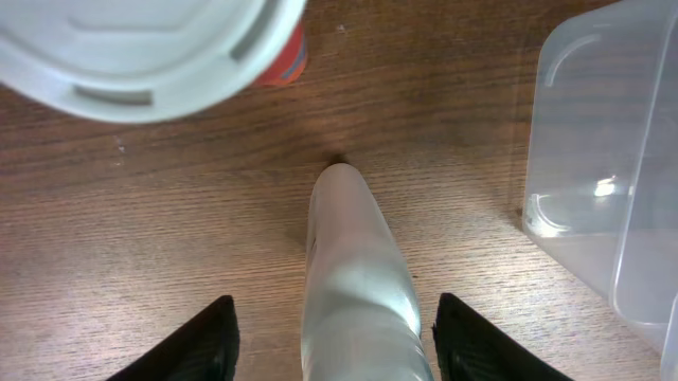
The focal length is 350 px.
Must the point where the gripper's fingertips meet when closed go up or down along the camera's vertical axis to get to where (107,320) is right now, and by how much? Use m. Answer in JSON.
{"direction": "down", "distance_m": 0.039}

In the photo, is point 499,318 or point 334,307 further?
point 499,318

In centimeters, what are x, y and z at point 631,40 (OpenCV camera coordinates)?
(14.1, -7.3, 16.4)

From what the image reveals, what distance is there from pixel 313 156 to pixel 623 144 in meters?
0.16

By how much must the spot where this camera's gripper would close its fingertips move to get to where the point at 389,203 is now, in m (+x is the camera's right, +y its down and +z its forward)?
(0.027, -0.027, 0.086)

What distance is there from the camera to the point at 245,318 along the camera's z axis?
19.5 centimetres

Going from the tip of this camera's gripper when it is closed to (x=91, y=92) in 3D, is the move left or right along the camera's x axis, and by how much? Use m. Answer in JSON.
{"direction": "left", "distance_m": 0.024}

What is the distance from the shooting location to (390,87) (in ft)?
0.54

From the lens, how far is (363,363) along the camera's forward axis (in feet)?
0.22

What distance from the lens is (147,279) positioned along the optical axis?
0.19 metres

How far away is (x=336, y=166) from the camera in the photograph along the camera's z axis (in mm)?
168

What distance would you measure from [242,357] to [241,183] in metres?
0.11

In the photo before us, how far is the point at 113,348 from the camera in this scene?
0.20 m

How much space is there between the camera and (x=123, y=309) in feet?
0.62

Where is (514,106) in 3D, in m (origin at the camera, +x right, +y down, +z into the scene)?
(0.087, -0.043, 0.171)

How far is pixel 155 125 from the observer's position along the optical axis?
167 mm

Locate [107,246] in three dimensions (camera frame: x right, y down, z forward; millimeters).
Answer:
(-123, 29, 180)

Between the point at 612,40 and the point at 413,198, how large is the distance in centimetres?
12.2

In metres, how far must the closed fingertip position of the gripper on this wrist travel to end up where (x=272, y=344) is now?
0.13

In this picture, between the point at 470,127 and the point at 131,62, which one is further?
the point at 470,127

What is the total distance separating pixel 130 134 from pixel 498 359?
17.8cm

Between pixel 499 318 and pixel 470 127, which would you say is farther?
pixel 499 318

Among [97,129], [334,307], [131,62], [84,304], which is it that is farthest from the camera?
[84,304]

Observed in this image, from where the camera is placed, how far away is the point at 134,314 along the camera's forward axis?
19.1 centimetres

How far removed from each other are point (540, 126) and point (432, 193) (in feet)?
0.21

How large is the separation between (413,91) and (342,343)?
128 mm

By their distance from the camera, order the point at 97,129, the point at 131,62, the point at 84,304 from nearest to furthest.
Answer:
the point at 131,62, the point at 97,129, the point at 84,304
